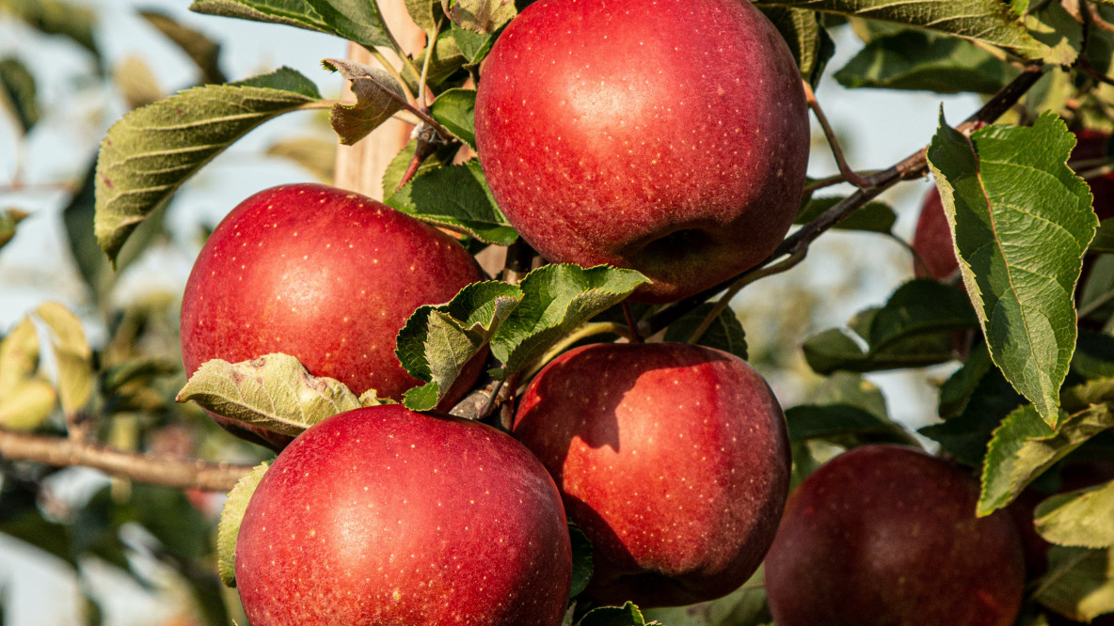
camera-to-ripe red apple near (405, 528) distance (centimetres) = 35.5
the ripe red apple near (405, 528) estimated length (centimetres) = 7.7
